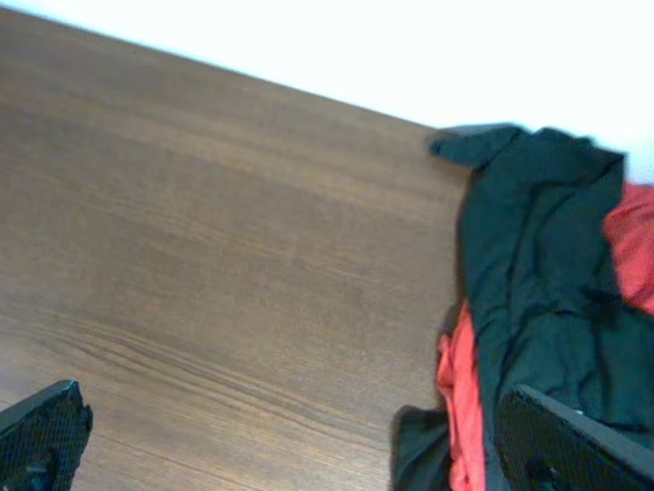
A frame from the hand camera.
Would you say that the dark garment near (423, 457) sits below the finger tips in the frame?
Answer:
Yes.
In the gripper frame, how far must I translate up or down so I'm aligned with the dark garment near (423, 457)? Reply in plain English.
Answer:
Move 313 mm down.
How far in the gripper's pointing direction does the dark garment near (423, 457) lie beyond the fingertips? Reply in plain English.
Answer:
Around 248 mm forward.
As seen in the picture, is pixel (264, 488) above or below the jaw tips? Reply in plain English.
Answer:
In the picture, pixel (264, 488) is below the jaw tips.
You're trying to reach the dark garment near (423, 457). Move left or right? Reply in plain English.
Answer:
Right, as far as I can tell.
